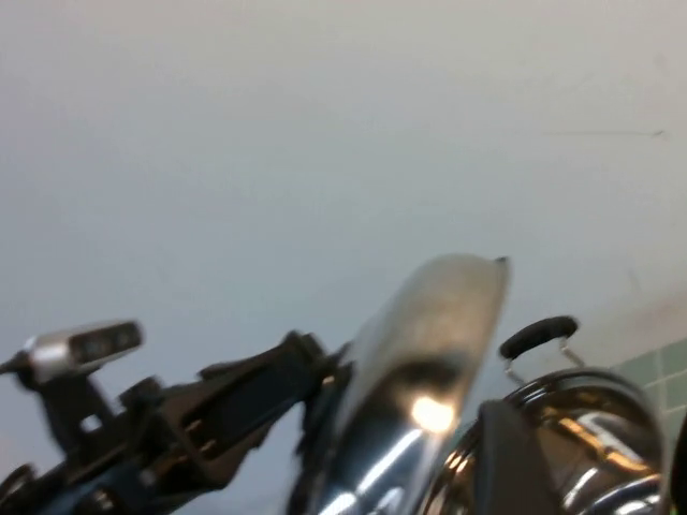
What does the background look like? It is mostly a plain, pale wall, with a bit of green grid pattern at the right edge.
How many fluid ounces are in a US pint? 16 fluid ounces
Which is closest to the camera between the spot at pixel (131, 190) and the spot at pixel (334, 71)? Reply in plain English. The spot at pixel (334, 71) is closer to the camera.
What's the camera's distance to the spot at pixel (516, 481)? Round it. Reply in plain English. I'd say 9 centimetres.
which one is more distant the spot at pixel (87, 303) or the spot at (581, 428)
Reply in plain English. The spot at pixel (87, 303) is more distant.
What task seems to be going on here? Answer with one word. Cooking
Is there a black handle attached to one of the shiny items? Yes, on the right.
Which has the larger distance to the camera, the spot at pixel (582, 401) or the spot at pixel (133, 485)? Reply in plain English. the spot at pixel (582, 401)
